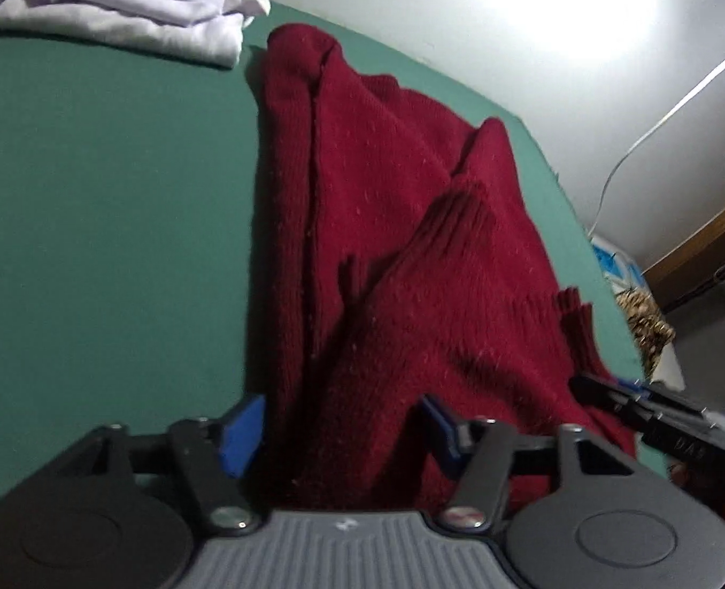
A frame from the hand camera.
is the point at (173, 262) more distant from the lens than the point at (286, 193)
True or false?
False.
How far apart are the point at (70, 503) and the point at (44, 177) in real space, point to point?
Around 0.184 metres.
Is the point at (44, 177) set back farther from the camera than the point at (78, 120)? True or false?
False.
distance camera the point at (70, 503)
Around 0.051 metres.
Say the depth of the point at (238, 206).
Around 0.213 metres.
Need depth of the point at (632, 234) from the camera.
Around 1.017 metres.
